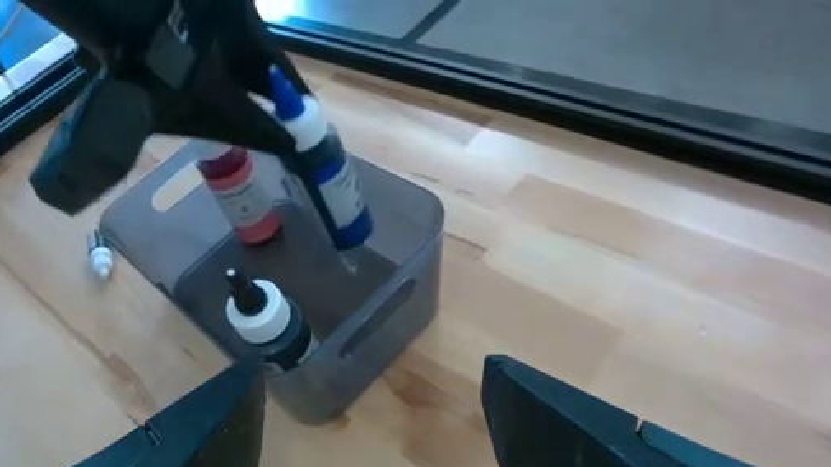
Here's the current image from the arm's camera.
A rope from the camera is just long enough to reach the red-capped bottle at 236,194. Would it reach the white-capped dark bottle at 264,321 too? Answer: yes
Seen from the wrist camera, if the gripper carried a box over to the red-capped bottle at 236,194, which way would the gripper move, left or right? Answer: left
